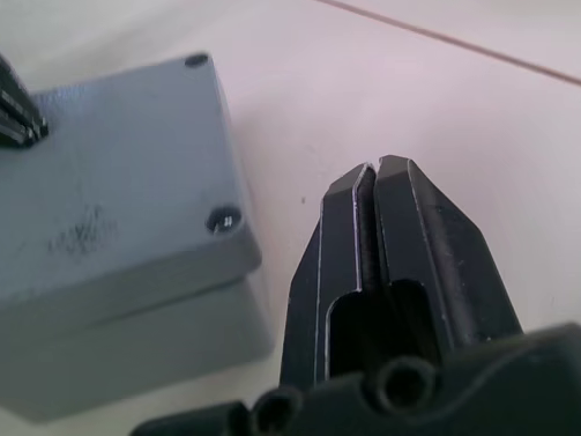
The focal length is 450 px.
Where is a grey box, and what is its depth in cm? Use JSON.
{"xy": [124, 344], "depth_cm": 10.5}
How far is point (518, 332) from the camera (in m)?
0.056
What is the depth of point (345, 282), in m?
0.065
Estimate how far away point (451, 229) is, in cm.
6.9
